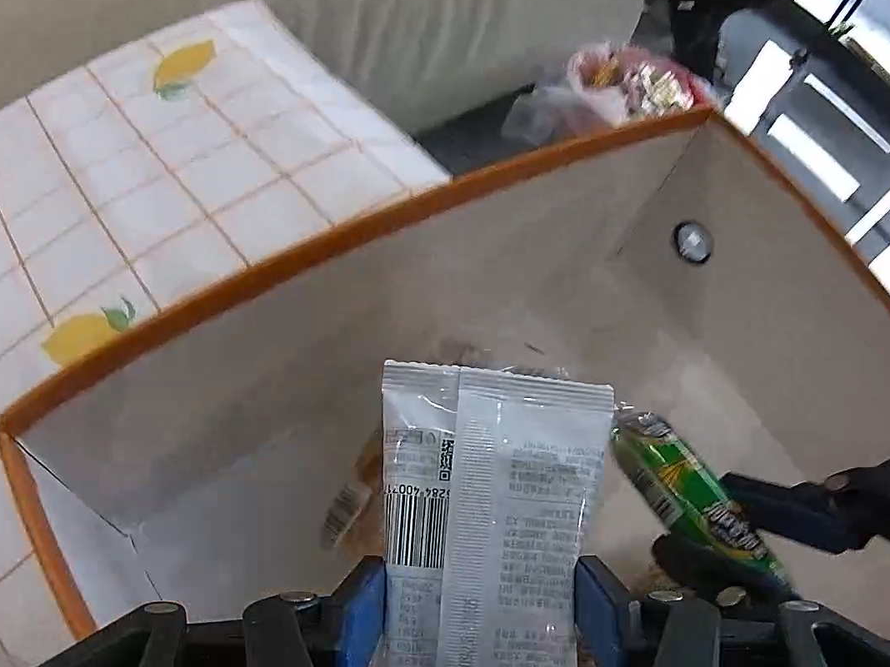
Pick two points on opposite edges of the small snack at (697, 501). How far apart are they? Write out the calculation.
Real size ≈ 2.2 cm
Edge pixels: (666, 527), (720, 483)
Size in the image = sqrt((720 - 666)^2 + (527 - 483)^2) = 70 px
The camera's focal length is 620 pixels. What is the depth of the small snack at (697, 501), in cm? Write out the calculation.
Depth = focal length * real size / size in the image = 620 * 2.2 / 70 = 19.5 cm
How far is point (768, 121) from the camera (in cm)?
161.8
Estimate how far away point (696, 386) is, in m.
0.32
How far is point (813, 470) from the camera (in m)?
0.30
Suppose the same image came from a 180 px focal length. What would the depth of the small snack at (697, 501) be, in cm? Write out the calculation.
Depth = focal length * real size / size in the image = 180 * 2.2 / 70 = 5.7 cm
